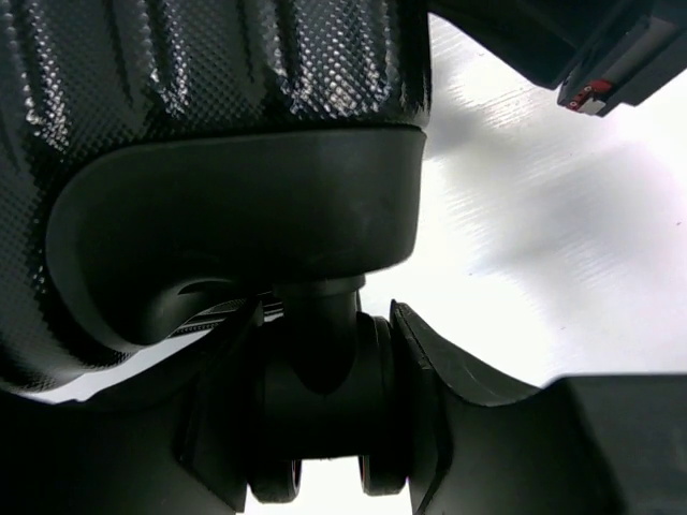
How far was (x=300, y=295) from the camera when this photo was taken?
98 mm

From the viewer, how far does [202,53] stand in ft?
0.259

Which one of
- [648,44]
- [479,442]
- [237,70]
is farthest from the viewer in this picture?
[648,44]

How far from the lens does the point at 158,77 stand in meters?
0.079

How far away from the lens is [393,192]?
0.091m

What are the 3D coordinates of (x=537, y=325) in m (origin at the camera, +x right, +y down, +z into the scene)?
(0.145, 0.052, 0.320)

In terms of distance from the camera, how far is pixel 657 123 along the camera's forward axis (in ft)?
0.985

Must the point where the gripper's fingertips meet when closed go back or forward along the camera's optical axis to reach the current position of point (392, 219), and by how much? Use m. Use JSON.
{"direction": "back", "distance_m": 0.057}

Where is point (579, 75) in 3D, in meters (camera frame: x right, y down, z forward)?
(0.087, -0.068, 0.156)

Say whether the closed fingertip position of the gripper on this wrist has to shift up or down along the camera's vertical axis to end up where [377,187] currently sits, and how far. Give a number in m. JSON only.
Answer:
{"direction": "up", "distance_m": 0.033}

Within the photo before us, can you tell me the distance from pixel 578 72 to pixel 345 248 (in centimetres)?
13.0

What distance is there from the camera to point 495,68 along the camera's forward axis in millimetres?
284

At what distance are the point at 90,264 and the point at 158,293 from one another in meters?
0.015

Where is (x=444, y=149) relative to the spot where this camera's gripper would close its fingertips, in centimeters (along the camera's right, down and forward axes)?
(7.4, -9.4, 14.3)

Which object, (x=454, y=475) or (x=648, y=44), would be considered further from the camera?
(x=648, y=44)

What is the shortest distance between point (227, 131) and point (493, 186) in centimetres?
25.3

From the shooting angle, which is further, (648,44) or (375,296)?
(375,296)

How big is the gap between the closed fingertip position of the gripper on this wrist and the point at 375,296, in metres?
0.159

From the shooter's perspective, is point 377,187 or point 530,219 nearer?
point 377,187

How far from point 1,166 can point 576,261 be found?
1.098ft

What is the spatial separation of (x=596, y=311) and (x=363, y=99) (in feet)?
1.031

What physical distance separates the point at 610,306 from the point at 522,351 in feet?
0.252

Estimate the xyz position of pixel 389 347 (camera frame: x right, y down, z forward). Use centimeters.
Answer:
(1.1, 2.4, 11.4)

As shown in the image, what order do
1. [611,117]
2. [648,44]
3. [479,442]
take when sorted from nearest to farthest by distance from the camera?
1. [479,442]
2. [648,44]
3. [611,117]

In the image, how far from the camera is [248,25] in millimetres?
78

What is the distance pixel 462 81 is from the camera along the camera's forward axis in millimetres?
285

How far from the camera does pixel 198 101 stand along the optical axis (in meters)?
0.080
